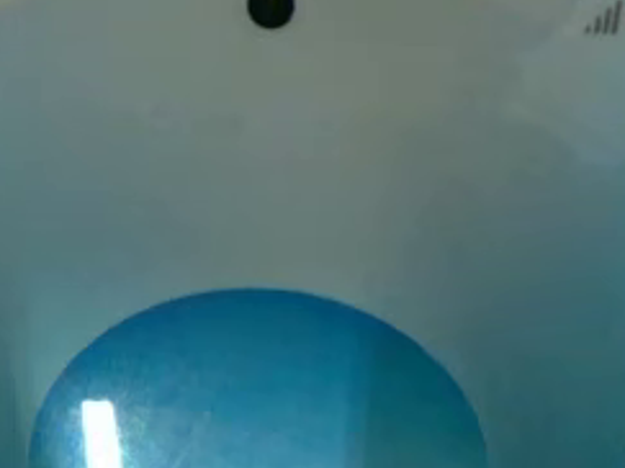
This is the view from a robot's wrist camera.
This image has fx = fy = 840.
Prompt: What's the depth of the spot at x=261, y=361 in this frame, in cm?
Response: Approx. 6.6 centimetres.

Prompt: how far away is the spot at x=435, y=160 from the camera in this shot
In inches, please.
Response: Approx. 2.3 inches.

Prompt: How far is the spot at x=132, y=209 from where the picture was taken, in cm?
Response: Approx. 6.1 centimetres.

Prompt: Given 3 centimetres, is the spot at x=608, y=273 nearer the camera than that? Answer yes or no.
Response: No.

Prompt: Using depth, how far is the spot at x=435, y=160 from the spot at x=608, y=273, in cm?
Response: Approx. 1.6 centimetres.

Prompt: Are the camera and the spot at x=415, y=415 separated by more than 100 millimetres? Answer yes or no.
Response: No.

